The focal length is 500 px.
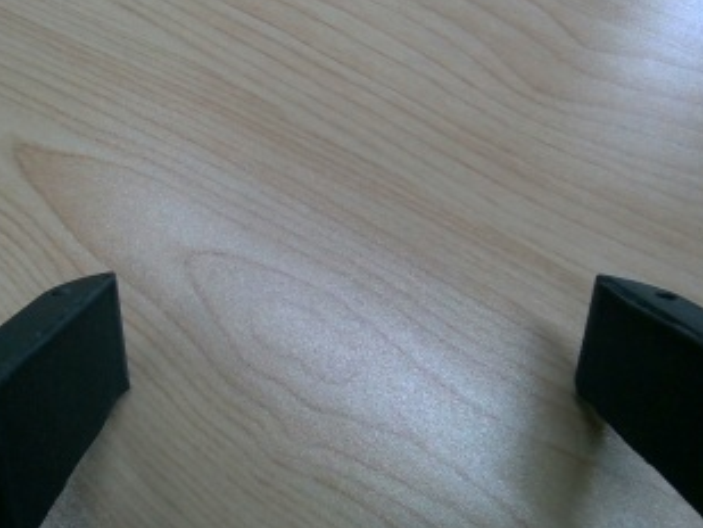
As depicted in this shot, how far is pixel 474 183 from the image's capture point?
12.7cm

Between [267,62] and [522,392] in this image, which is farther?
[267,62]

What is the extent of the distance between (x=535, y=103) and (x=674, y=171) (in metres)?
0.04

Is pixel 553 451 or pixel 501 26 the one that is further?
pixel 501 26

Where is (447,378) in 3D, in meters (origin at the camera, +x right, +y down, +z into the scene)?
(0.020, 0.024, 0.106)

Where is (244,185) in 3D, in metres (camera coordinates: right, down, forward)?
(-0.027, -0.020, 0.124)

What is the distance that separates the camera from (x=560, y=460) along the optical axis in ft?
0.33

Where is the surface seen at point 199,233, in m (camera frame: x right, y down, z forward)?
(-0.037, -0.007, 0.117)

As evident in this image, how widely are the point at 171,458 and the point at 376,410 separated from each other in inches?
1.67

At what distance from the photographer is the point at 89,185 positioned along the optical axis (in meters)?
0.12

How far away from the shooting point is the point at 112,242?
4.54 inches

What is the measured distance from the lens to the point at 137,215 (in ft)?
0.39

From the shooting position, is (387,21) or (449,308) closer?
(449,308)

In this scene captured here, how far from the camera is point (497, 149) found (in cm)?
13.2

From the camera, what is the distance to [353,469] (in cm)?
9.7

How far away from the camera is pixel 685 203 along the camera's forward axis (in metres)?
0.13

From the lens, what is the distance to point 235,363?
104 mm

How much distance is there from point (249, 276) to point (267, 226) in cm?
1.4

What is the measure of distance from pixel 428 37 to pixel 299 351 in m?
0.10
